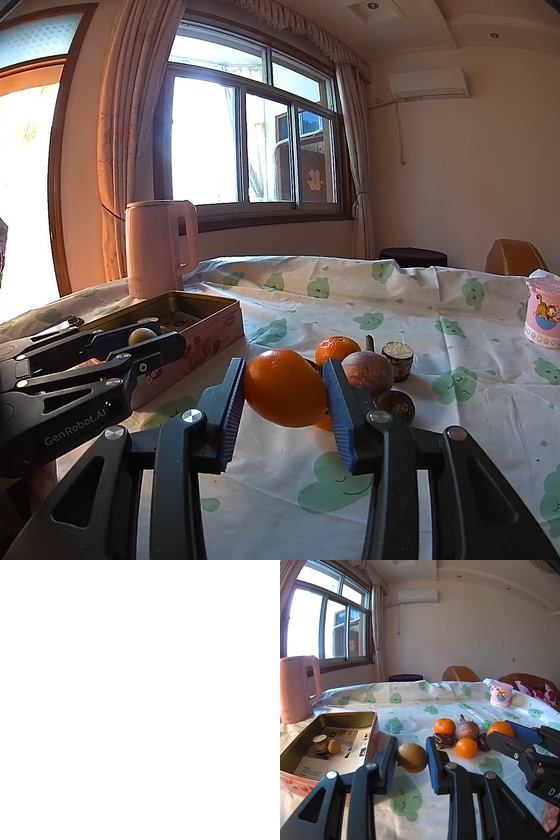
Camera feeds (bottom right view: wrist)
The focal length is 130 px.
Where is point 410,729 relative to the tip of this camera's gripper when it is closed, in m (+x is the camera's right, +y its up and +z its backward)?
(-0.012, -0.026, -0.164)

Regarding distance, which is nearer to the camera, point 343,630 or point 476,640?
point 343,630

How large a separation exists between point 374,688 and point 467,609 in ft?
8.854

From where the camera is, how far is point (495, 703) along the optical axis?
1.501 ft

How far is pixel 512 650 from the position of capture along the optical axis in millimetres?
2210

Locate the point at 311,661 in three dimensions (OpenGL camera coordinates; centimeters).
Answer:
(-34.5, 13.3, -30.5)

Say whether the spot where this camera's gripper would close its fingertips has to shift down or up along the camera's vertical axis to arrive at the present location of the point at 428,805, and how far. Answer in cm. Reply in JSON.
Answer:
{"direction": "down", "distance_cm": 8.3}

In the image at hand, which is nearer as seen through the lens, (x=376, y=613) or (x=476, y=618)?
(x=376, y=613)

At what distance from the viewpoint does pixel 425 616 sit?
7.365 ft

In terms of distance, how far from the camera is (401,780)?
15.8 cm

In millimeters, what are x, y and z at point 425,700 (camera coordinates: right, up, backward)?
(22, -1, -471)

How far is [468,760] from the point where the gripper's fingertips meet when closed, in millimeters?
130

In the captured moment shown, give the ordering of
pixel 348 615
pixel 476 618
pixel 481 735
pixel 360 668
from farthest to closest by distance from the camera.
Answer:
pixel 476 618 > pixel 360 668 > pixel 348 615 > pixel 481 735

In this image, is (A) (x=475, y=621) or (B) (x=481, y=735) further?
(A) (x=475, y=621)

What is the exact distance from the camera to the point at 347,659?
1.640m

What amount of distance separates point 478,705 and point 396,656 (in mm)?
2375

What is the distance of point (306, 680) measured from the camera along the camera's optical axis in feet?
1.038

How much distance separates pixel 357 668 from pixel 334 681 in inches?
21.19

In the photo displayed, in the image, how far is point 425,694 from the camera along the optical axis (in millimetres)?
483

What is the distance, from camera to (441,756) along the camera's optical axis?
9.0cm

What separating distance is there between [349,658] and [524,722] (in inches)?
81.25

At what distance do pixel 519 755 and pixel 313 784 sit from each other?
0.683 feet

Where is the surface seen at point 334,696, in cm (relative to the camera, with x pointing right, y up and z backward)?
(-31.0, 1.5, -41.0)

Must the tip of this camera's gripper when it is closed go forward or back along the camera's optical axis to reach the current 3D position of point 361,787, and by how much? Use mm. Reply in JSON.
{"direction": "back", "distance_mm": 75}

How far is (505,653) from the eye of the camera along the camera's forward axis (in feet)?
7.415

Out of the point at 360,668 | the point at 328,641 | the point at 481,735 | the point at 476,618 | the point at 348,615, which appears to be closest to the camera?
the point at 481,735

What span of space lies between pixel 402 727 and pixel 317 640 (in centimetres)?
152.7
